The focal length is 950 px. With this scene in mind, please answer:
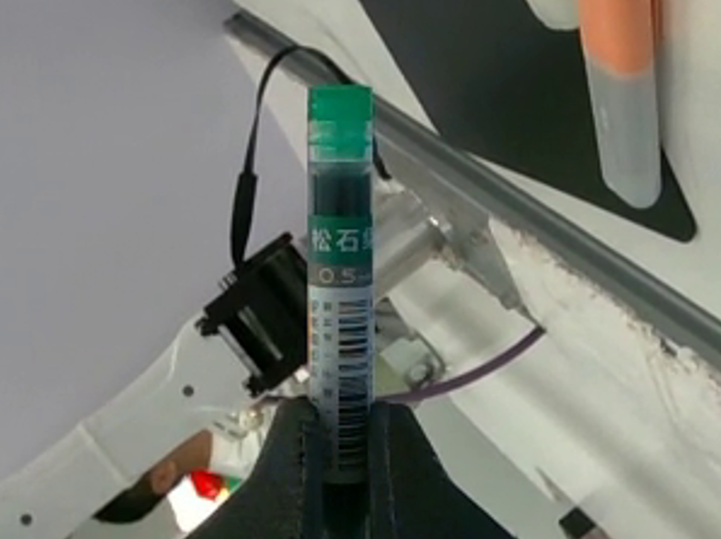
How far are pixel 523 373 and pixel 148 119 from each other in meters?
0.39

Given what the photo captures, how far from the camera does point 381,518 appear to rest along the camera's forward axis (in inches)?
3.79

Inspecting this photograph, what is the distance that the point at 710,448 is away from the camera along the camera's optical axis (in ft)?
1.59

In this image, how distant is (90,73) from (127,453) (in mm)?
354

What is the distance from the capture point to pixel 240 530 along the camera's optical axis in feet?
0.30

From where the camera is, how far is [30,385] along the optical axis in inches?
34.71

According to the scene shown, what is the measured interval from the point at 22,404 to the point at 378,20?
0.57m

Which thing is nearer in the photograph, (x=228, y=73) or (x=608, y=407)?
(x=608, y=407)

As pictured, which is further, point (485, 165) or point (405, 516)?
point (485, 165)

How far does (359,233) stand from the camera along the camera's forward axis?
12.0 cm

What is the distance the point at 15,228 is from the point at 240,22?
259mm

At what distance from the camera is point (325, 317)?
0.405 ft

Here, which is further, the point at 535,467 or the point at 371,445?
the point at 535,467

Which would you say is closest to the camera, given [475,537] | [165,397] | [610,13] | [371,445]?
[475,537]

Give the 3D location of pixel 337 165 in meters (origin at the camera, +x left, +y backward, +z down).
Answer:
(0.003, -0.117, -0.013)

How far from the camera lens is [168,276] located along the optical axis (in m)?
0.91

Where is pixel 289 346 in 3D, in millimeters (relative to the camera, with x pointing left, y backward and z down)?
(43, -579, 47)

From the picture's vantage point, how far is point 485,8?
0.37 m

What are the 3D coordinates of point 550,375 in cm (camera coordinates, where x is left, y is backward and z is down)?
(-13.8, -69.1, 7.7)

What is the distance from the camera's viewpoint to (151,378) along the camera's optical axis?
1.889ft

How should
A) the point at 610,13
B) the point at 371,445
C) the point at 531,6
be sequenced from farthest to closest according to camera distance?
the point at 531,6 > the point at 610,13 > the point at 371,445

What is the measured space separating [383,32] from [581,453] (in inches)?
17.14

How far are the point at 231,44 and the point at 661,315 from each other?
1.682 feet
